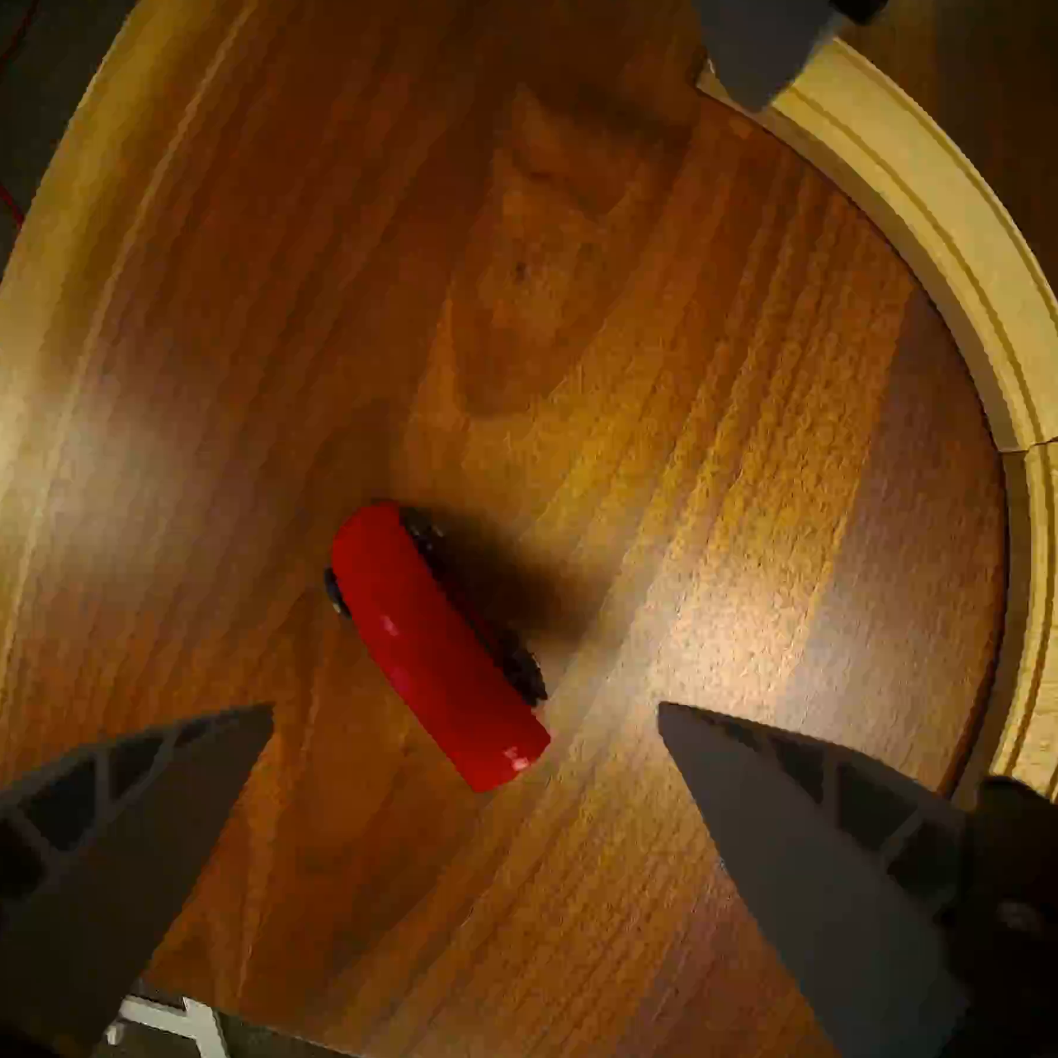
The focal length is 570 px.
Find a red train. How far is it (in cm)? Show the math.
Pixel: (438, 644)
Edge pixels: (348, 517), (531, 764)
Apparent size = sqrt((531 - 348)^2 + (764 - 517)^2) = 307 px
Physical size ≈ 7.3 cm
Distance = focal length * physical size / apparent size = 570 * 7.3 / 307 = 13.6 cm
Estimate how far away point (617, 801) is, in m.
0.163
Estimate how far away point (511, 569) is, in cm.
15.8
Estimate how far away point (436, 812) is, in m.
0.165
